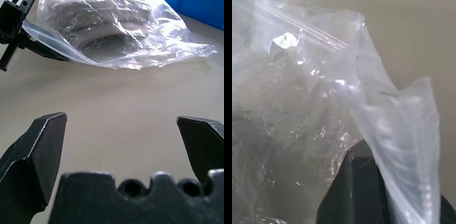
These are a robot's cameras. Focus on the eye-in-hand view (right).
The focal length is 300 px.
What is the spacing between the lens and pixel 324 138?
10.3 centimetres

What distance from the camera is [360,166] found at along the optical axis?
0.222ft

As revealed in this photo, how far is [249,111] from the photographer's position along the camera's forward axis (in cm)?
11.7

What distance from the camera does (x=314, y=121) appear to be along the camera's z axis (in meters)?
0.107

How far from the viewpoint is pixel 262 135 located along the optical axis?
0.111 metres

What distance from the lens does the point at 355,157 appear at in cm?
7.0
